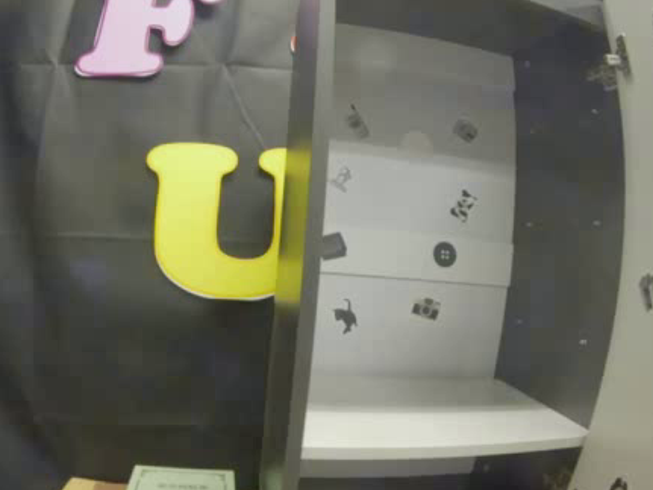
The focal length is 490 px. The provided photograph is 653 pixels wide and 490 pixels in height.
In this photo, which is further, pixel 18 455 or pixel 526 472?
pixel 18 455

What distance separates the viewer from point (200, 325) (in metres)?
0.880

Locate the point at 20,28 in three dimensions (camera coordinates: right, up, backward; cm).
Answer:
(-69.4, 62.4, -88.1)

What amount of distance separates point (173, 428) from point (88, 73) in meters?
0.889

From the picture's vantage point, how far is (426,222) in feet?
2.553

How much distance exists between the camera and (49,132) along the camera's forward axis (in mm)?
872

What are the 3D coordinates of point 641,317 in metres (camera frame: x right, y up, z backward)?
(0.360, -0.078, -0.458)

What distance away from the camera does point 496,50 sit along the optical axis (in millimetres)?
780

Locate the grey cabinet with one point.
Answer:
[297,248]

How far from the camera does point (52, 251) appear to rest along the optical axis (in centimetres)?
83.8

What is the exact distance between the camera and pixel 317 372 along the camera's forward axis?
0.731 meters

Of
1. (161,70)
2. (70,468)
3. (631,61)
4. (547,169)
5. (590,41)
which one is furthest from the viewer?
(161,70)

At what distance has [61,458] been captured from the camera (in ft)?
2.637

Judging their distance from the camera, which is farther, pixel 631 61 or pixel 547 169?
pixel 547 169

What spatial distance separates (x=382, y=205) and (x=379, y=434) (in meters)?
0.416

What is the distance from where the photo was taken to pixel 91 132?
89.4 cm

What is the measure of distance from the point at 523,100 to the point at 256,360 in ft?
2.415

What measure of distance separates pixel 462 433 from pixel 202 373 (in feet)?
1.808
